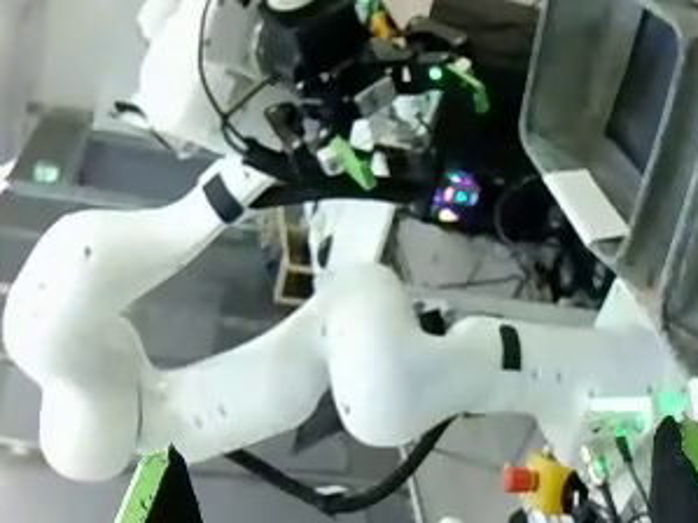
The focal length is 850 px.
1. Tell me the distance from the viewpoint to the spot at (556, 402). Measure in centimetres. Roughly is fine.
96 centimetres
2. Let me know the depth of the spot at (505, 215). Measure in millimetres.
2699 millimetres
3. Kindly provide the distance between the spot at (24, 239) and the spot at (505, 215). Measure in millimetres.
3209 millimetres
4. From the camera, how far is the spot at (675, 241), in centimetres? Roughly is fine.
58 centimetres
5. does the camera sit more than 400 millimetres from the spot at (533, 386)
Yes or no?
yes
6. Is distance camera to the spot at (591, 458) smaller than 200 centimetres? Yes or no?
yes
